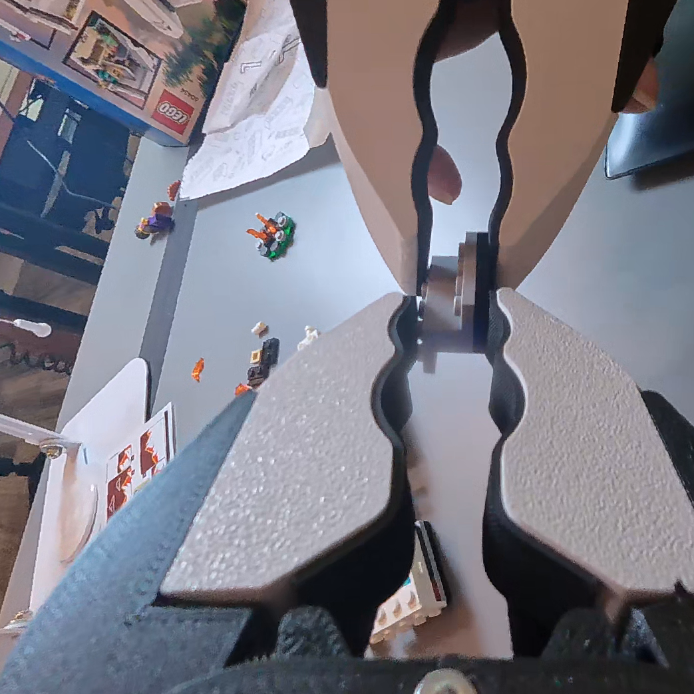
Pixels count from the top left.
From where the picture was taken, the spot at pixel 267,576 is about 6.8 cm away.
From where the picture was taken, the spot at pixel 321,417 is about 9.1 cm away.
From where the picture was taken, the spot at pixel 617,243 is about 19.3 cm away.
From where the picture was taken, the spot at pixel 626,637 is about 5.9 cm away.
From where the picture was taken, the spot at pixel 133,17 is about 51.8 cm away.
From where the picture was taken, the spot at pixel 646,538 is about 6.4 cm away.
